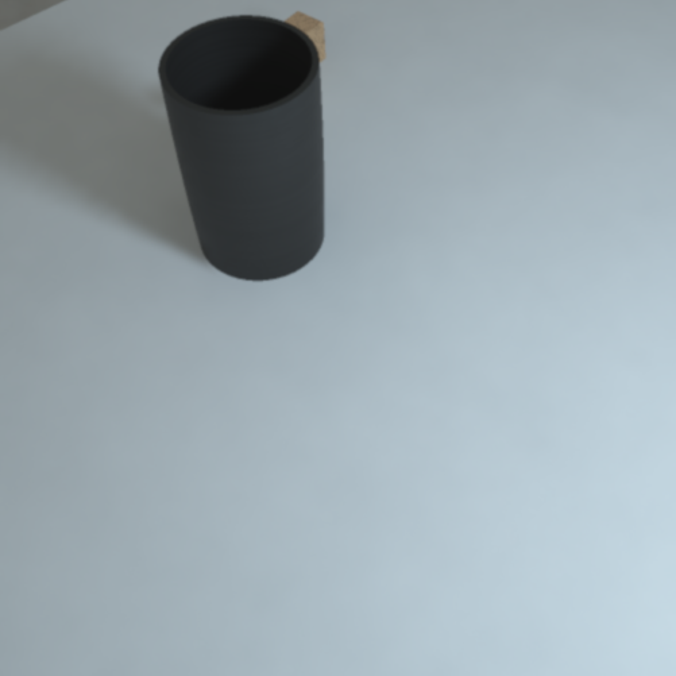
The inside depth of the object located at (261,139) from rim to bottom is 5 inches.
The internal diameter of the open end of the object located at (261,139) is 3 inches.
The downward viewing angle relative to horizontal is 53 degrees.
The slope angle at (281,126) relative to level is 90 degrees.
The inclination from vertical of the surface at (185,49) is 1 degree.
